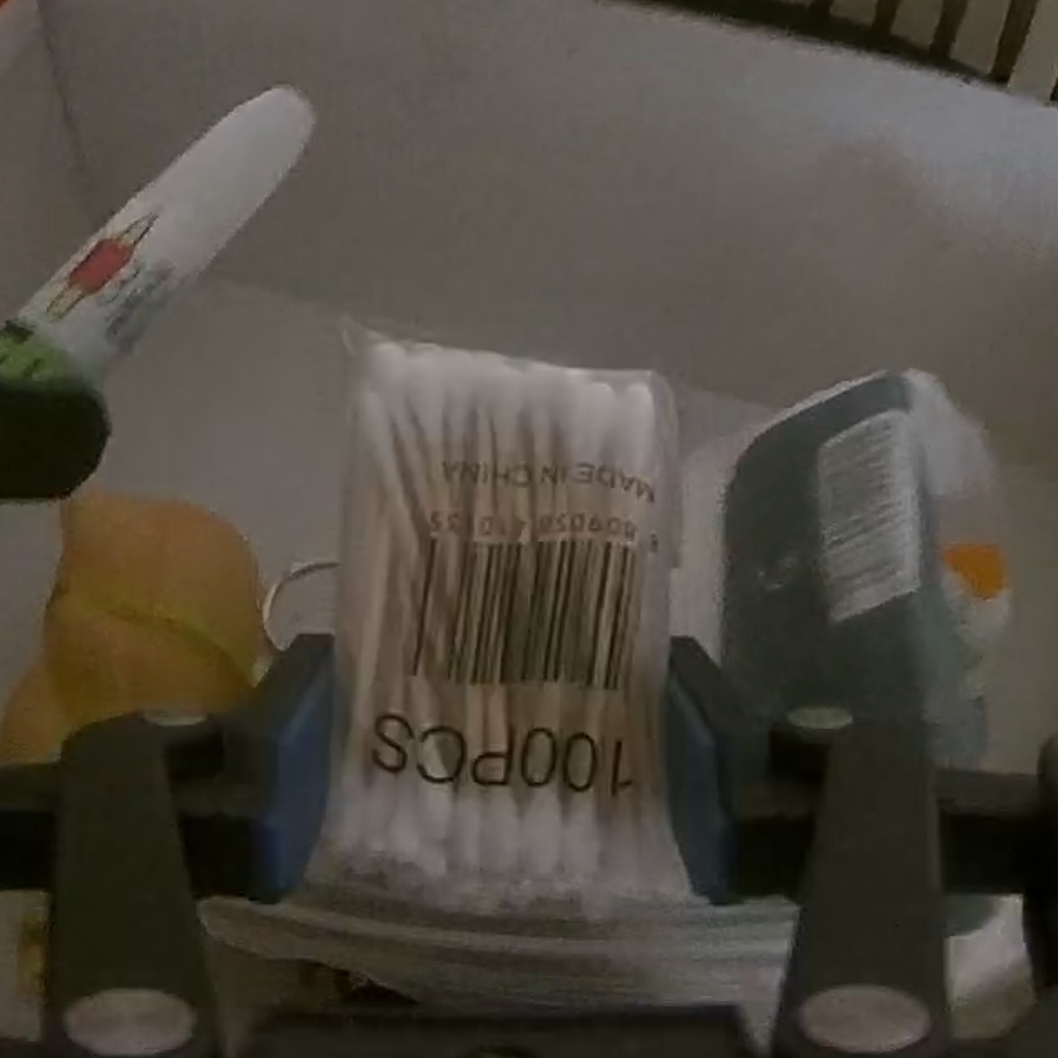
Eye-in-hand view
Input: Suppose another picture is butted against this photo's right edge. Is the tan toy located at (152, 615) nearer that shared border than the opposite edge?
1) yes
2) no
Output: 2
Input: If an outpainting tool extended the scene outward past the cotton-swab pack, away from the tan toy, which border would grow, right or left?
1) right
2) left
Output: 1
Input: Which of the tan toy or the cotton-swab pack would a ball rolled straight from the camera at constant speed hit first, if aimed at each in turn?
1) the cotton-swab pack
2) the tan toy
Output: 1
